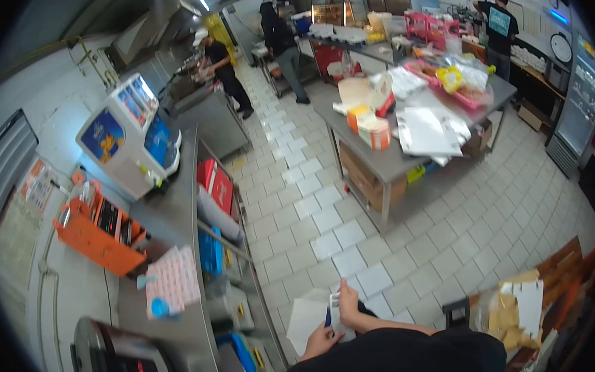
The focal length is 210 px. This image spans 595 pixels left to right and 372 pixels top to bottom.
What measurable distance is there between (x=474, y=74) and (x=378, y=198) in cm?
104.5

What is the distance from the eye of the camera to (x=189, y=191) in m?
1.19

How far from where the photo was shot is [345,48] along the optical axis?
5.834 feet

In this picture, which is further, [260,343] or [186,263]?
[260,343]

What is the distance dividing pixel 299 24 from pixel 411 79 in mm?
2152

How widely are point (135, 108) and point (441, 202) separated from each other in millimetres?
2099

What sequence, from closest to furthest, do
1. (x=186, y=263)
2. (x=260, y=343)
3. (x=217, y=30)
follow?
(x=186, y=263), (x=260, y=343), (x=217, y=30)

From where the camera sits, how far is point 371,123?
0.84m

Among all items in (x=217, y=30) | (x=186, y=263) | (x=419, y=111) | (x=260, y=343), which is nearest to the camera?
(x=186, y=263)

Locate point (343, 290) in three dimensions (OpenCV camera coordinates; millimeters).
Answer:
(124, 285, 511)

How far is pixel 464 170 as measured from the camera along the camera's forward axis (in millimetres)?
1312

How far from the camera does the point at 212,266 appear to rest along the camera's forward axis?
1145mm

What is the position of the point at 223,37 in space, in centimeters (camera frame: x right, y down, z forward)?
(-238.6, -470.2, 517.3)

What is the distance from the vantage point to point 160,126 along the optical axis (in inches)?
50.12

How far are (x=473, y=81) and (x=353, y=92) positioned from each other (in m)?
0.74

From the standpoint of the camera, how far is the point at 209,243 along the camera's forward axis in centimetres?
123.0

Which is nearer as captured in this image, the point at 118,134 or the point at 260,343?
the point at 118,134

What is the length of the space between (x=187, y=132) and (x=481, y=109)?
2093 millimetres

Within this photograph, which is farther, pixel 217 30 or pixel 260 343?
pixel 217 30

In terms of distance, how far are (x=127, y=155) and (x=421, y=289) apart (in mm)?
1894

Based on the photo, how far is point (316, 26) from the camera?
205.3 centimetres

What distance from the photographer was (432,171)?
4.427ft

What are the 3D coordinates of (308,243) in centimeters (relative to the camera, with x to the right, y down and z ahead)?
(8.0, 43.4, 155.2)
